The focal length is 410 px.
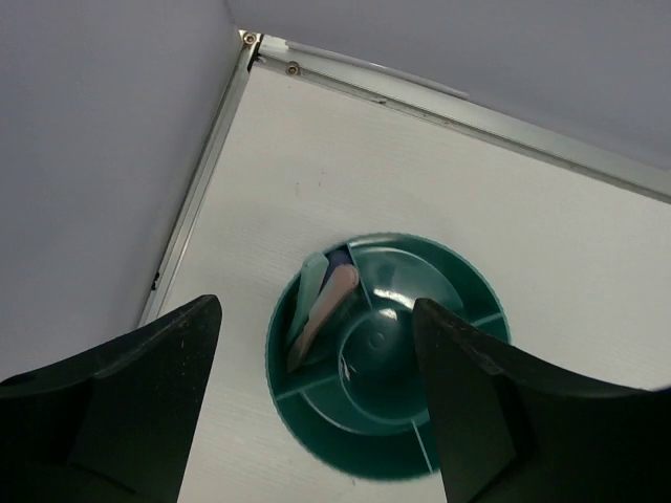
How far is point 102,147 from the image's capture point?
264 mm

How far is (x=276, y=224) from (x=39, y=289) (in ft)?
0.567

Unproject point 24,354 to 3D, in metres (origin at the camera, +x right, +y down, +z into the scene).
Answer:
(-0.194, 0.061, 0.255)

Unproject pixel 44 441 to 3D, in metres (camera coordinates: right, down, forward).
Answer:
(-0.043, 0.027, 0.060)

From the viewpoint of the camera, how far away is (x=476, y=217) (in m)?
0.349

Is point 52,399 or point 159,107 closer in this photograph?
point 52,399

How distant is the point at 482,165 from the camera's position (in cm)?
35.1

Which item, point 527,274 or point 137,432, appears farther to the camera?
point 527,274

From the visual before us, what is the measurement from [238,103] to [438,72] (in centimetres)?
17.8

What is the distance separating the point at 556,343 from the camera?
34.2 centimetres

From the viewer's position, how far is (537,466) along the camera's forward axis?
0.205 ft

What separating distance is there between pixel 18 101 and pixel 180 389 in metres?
0.174

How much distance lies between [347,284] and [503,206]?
18.0cm

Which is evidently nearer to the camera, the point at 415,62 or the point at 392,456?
the point at 392,456

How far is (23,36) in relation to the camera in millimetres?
185

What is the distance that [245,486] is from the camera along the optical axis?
0.336 metres

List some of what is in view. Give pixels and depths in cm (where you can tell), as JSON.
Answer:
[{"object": "pinkish stick", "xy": [328, 304], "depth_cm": 25.6}, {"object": "teal stick", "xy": [306, 299], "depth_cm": 25.9}, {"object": "round teal tub", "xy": [383, 356]}]

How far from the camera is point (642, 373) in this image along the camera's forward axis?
1.114 feet
